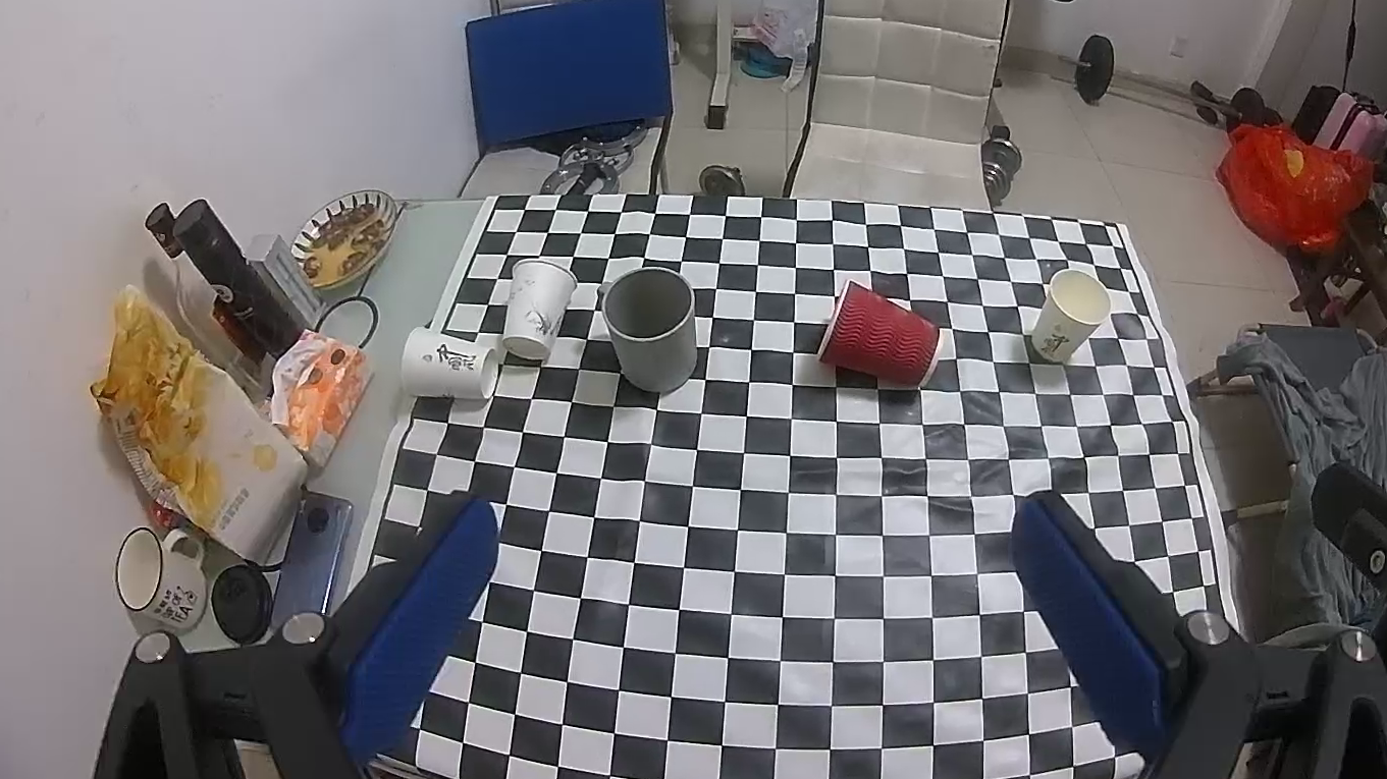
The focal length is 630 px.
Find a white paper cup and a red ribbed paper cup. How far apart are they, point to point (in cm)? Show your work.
White paper cup: pixel (539, 308), depth ≈ 64.0 cm
Red ribbed paper cup: pixel (883, 333), depth ≈ 60.6 cm
Offset in the image plane ≈ 35.5 cm
Depth offset = 64.0 − 60.6 = 3.4 cm
Total distance = √(offset in the image plane² + depth offset²) = √(35.5² + 3.4²) = 35.7 cm
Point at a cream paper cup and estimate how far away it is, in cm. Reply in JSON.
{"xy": [1069, 318], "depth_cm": 60.6}
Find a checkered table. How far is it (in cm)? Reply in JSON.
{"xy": [799, 539], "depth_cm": 55.3}
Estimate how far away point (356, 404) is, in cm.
61.9
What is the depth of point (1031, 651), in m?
0.477
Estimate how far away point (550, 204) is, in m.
0.819
